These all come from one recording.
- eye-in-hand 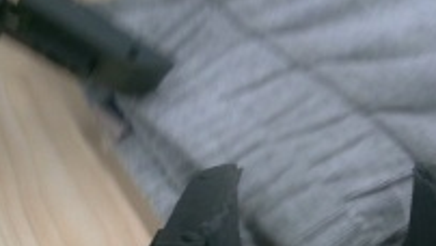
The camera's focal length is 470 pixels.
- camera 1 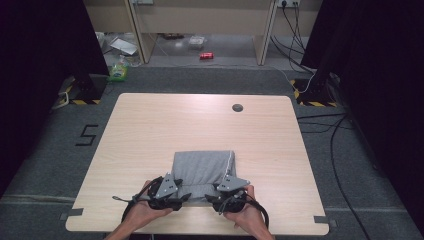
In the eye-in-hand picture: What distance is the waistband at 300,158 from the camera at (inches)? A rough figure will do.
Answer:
5
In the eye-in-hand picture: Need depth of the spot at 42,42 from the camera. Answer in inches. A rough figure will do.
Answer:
5
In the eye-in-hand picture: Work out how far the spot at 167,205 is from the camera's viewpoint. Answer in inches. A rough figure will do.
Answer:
6
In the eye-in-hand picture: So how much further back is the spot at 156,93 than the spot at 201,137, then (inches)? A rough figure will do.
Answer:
1
